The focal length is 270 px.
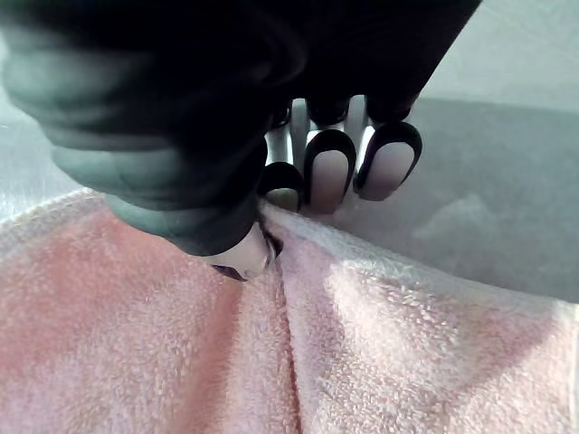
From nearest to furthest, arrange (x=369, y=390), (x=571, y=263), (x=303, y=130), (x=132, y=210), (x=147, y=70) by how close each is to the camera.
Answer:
(x=147, y=70), (x=132, y=210), (x=369, y=390), (x=303, y=130), (x=571, y=263)

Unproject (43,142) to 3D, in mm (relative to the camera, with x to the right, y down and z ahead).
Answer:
(-127, -45, 144)

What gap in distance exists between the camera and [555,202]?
0.152 meters

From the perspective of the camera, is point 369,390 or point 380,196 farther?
point 380,196

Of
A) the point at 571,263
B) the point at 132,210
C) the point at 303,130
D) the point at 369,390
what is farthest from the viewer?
the point at 571,263

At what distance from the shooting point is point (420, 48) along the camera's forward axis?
64mm

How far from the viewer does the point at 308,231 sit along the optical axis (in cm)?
11.1

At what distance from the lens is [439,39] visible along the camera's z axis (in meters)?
0.062

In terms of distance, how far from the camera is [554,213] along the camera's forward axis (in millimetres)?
151

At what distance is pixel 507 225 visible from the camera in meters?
0.149

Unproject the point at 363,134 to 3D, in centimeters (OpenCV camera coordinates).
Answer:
(3.4, -4.0, 11.6)

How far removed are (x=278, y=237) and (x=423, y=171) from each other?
0.099 m

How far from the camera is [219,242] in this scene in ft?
0.249

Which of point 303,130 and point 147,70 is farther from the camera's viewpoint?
point 303,130

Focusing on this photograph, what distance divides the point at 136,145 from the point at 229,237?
0.116ft

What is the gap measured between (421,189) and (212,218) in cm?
12.8

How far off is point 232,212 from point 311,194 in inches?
2.26

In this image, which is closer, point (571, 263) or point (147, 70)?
point (147, 70)

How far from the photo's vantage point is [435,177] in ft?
0.503

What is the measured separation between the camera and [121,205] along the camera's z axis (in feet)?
0.203

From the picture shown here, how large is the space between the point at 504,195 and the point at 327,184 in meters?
0.112

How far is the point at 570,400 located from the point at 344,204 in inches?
4.20

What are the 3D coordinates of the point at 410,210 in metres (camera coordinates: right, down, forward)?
(0.068, -0.009, 0.145)
